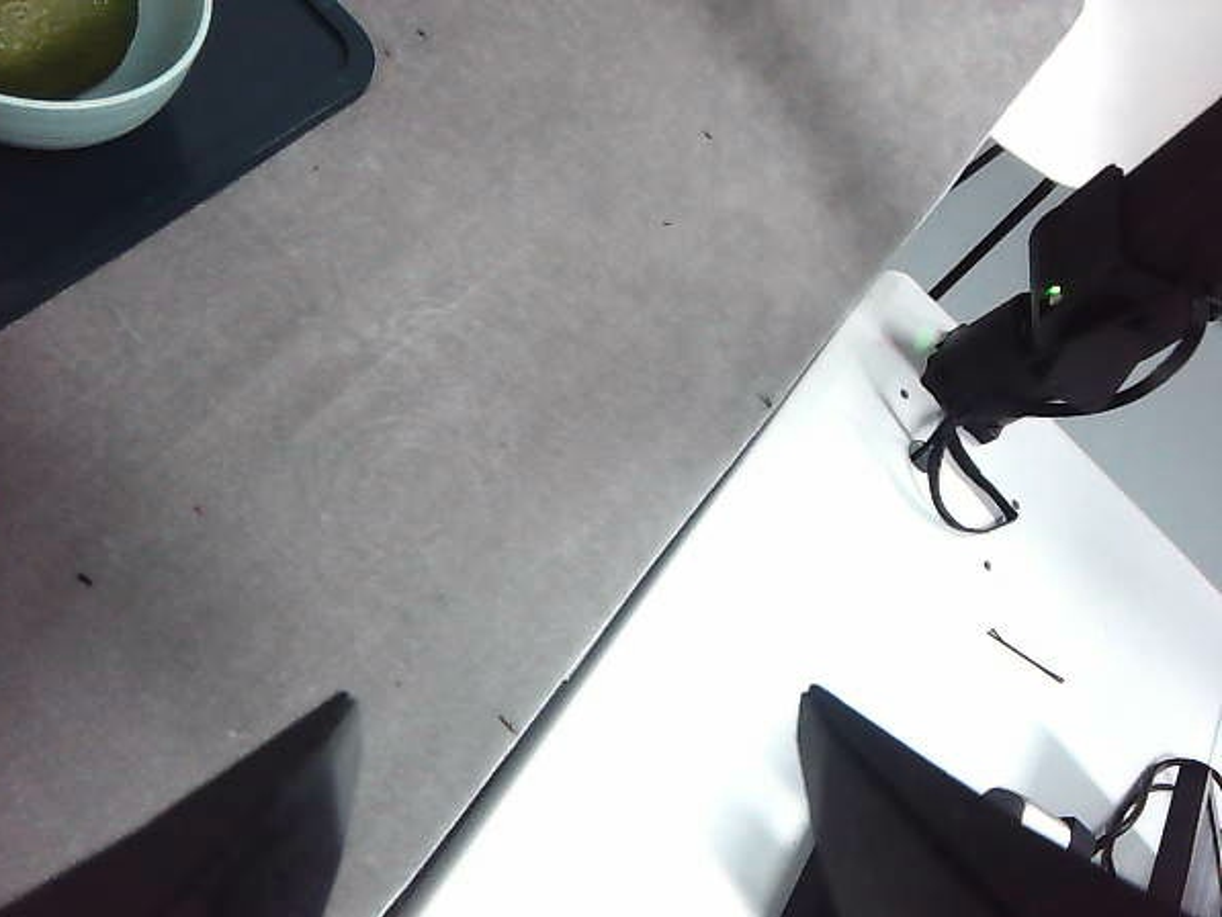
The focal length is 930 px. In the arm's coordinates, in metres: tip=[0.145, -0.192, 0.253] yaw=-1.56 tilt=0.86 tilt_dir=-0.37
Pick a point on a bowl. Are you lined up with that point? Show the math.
Bowl: pixel (46, 123)
Where the gripper would land if lowered vertically: (316, 839)
Error right in the image: about -0.125 m
Error up in the image: about 0.225 m
Image right, in the arm's axes = (cos(yaw), sin(yaw)) = (cos(-1.56), sin(-1.56)) = (0.011, -1.000)
Image up, in the arm's axes = (-sin(yaw), cos(yaw)) = (1.000, 0.011)
Move = error right * image right + error up * image up = -0.125 * (0.011, -1.000) + 0.225 * (1.000, 0.011) = (0.224, 0.127) m
New position = tip + move = (0.145, -0.192) + (0.224, 0.127) = (0.369, -0.065) m
Length of the move = sqrt(0.224^2 + 0.127^2) = 0.257 m
Lined up (within 0.02 m)? 0.257 >= 0.02, so no
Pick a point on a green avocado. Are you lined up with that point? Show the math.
Green avocado: pixel (37, 50)
Where the gripper would land if lowered vertically: (316, 839)
Error right in the image: about -0.137 m
Error up in the image: about 0.266 m
Image right, in the arm's axes = (cos(yaw), sin(yaw)) = (cos(-1.56), sin(-1.56)) = (0.011, -1.000)
Image up, in the arm's axes = (-sin(yaw), cos(yaw)) = (1.000, 0.011)
Move = error right * image right + error up * image up = -0.137 * (0.011, -1.000) + 0.266 * (1.000, 0.011) = (0.264, 0.140) m
New position = tip + move = (0.145, -0.192) + (0.264, 0.140) = (0.409, -0.052) m
Length of the move = sqrt(0.264^2 + 0.140^2) = 0.299 m
Lined up (within 0.02 m)? 0.299 >= 0.02, so no
